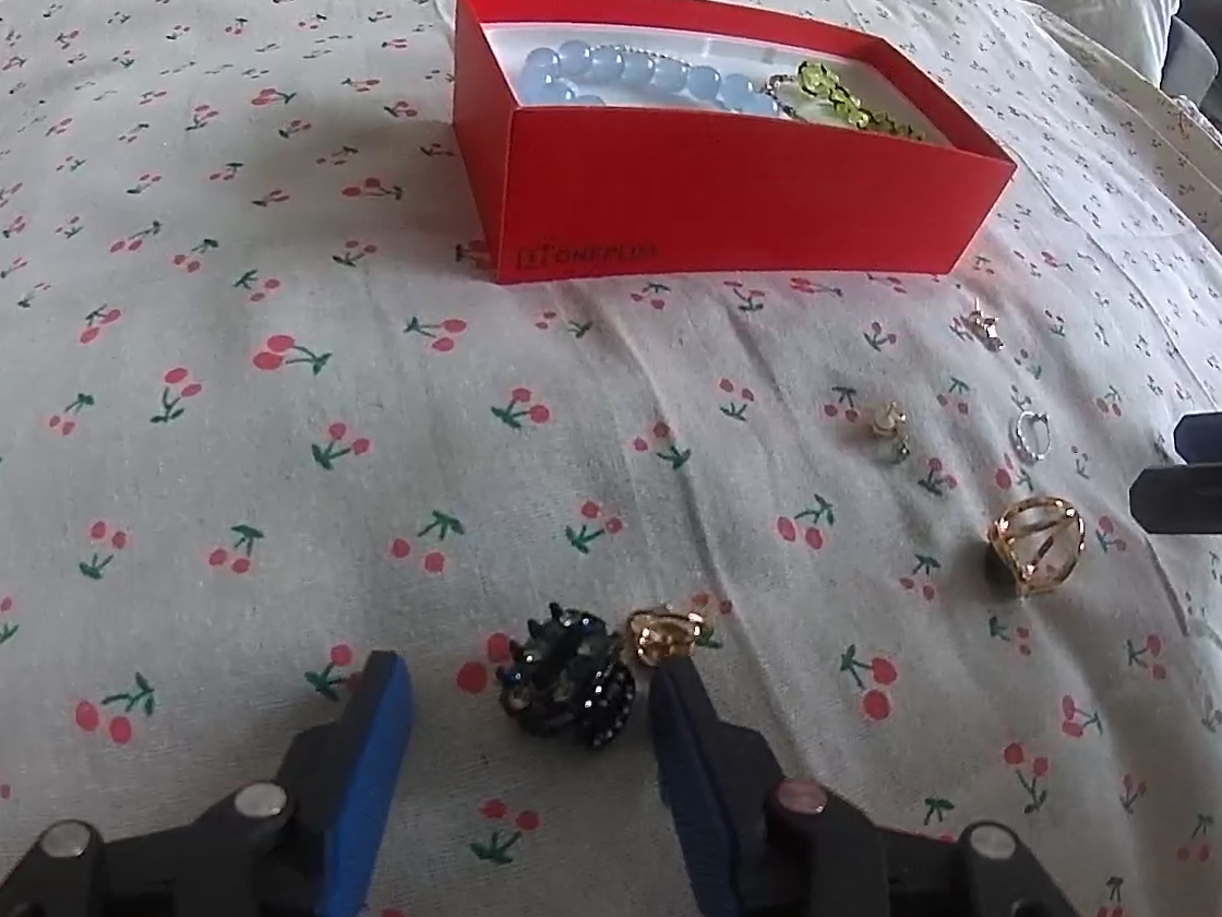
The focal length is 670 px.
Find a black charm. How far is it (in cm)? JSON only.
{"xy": [563, 677], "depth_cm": 11.4}
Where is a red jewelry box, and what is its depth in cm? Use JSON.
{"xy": [575, 189], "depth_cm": 15.4}
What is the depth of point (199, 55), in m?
0.247
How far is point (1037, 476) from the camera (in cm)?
15.7
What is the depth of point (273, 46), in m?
0.248
